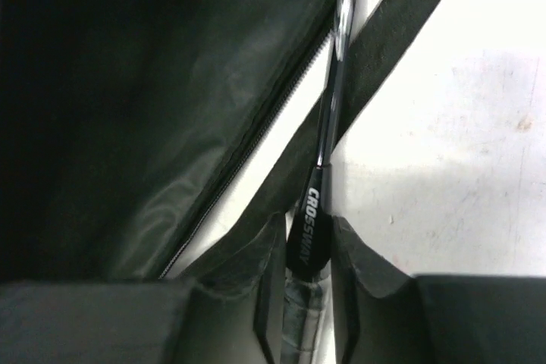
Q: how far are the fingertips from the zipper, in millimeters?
77
